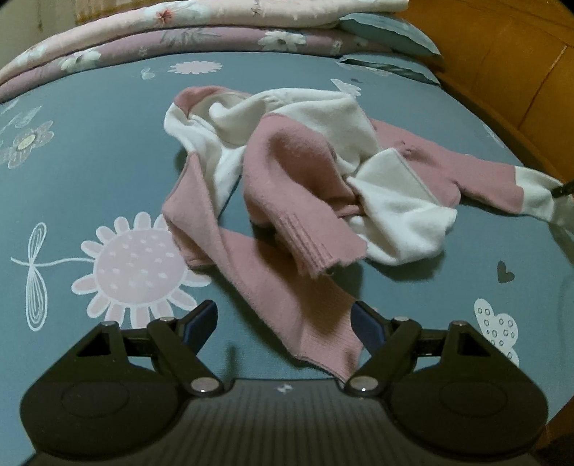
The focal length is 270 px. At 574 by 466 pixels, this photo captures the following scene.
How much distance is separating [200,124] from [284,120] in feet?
0.606

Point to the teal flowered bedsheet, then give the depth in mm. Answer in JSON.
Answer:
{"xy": [105, 149], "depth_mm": 334}

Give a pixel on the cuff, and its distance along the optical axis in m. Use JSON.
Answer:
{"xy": [323, 340], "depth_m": 0.200}

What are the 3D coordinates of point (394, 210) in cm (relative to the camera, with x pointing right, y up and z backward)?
(10.3, 2.2, -24.7)

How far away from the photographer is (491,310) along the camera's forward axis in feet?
0.793

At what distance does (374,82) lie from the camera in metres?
0.674

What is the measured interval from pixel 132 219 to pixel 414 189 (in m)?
0.322

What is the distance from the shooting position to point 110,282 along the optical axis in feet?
0.691

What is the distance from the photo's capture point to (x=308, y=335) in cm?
20.0

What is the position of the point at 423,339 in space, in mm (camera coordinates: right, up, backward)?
(52, -40, -87)

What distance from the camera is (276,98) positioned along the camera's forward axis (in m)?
0.277

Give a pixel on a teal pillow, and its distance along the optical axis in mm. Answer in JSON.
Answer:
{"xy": [389, 29], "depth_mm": 707}

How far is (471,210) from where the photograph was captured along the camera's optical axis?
0.349 m

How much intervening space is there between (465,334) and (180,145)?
0.387m

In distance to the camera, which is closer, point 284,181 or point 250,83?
point 284,181

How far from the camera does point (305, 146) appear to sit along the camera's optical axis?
20.1cm

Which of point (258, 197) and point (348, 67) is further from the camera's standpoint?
point (348, 67)

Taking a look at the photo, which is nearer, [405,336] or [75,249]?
[405,336]

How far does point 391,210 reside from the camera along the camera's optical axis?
0.245m

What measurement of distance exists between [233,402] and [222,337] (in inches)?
6.37
